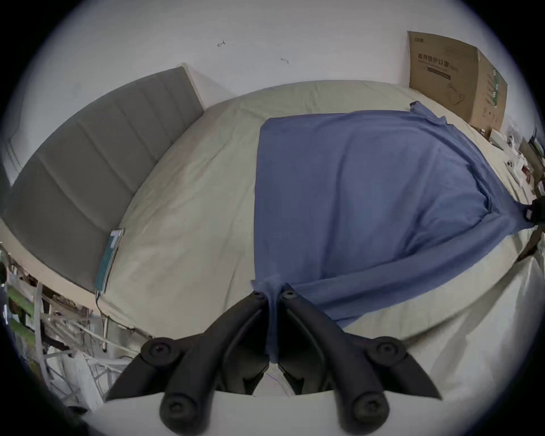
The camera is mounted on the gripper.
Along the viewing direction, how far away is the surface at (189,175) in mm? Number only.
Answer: 329
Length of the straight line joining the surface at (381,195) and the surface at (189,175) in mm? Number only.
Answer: 372
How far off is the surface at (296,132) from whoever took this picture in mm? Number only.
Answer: 313
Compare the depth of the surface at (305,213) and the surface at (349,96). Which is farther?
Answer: surface at (349,96)
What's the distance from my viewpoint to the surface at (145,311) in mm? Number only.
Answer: 160
